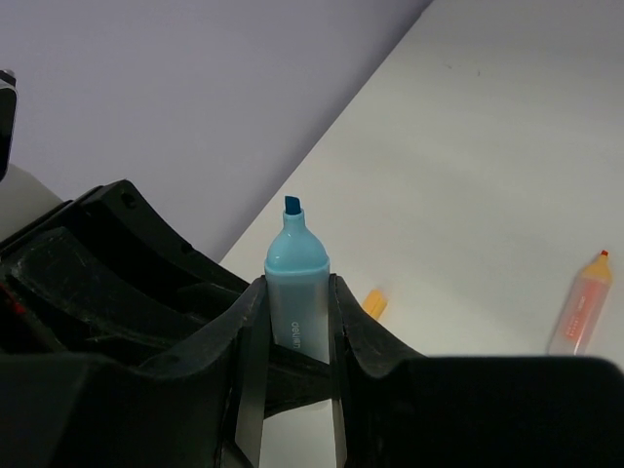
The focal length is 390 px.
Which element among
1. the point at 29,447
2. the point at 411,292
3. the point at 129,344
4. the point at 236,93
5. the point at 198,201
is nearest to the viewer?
the point at 29,447

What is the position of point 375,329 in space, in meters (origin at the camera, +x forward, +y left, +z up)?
(0.094, -0.015, -0.023)

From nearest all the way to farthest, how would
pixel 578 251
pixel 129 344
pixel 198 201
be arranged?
pixel 129 344, pixel 578 251, pixel 198 201

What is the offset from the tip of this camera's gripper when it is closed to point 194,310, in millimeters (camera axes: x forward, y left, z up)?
(11, 44, -11)

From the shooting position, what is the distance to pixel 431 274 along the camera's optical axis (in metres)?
0.413

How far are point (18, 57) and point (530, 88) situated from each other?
0.580 meters

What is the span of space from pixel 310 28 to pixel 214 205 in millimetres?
303

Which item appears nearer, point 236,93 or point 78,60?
point 78,60

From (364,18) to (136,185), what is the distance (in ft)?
1.416

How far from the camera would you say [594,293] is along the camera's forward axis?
0.311 meters

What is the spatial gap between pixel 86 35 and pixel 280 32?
24.7 centimetres

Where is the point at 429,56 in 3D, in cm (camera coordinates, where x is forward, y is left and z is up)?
(58.3, -17.6, 27.6)

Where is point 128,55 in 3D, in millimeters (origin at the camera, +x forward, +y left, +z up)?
(462, 225, 220)

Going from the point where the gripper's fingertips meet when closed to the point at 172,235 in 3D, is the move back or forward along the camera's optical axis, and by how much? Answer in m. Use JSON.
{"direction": "forward", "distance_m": 0.022}

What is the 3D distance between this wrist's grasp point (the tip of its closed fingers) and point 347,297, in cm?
3.3

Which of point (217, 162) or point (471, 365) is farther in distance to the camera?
point (217, 162)

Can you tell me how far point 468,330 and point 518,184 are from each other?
0.165 m

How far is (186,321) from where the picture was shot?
142mm

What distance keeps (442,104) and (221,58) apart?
0.306 meters

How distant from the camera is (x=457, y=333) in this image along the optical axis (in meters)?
0.368

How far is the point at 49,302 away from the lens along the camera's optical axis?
0.124 meters

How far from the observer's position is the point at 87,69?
447mm

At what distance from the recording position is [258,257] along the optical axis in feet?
1.900

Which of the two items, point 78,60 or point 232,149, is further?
point 232,149

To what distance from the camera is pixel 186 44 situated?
1.608ft

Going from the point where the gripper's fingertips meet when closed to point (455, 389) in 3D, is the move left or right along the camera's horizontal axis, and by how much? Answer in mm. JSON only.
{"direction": "right", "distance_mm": 17}

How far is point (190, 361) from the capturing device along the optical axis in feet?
0.241
